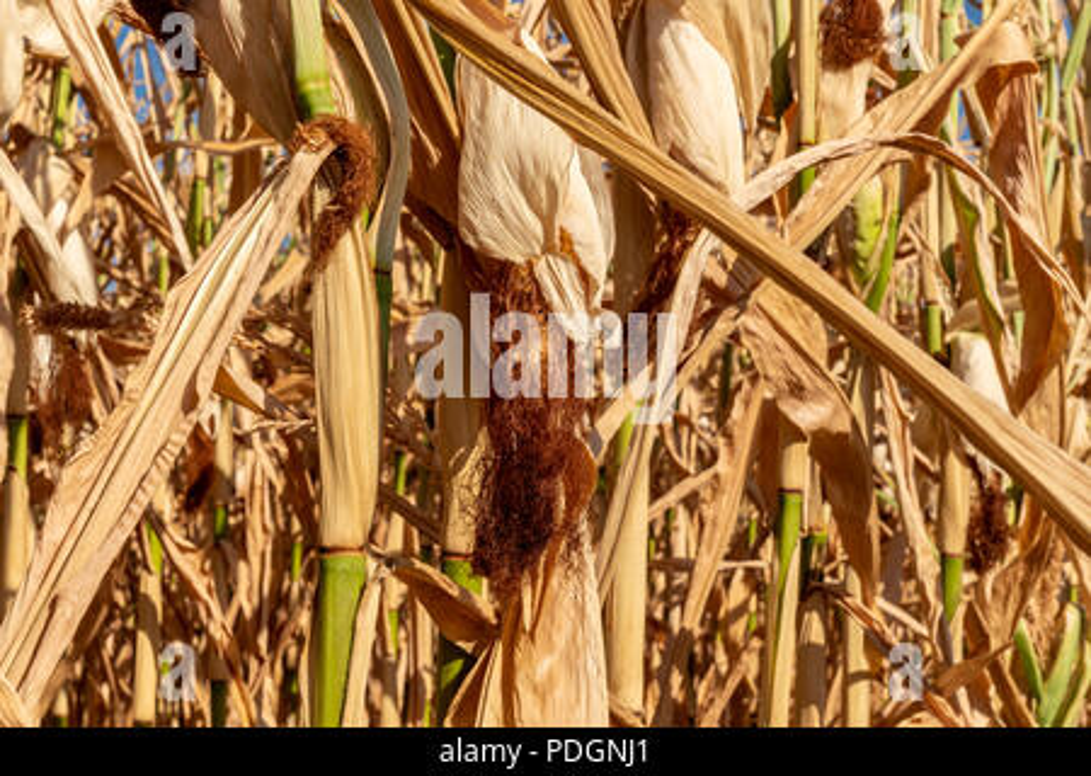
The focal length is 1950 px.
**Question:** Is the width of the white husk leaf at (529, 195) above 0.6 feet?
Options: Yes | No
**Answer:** No

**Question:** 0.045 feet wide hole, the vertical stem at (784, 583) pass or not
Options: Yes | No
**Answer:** No

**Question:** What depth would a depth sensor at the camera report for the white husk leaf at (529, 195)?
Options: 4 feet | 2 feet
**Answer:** 4 feet

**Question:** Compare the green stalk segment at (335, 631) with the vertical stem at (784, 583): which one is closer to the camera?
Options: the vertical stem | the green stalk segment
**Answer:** the green stalk segment

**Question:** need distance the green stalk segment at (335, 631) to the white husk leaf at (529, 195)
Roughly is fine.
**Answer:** 1 foot

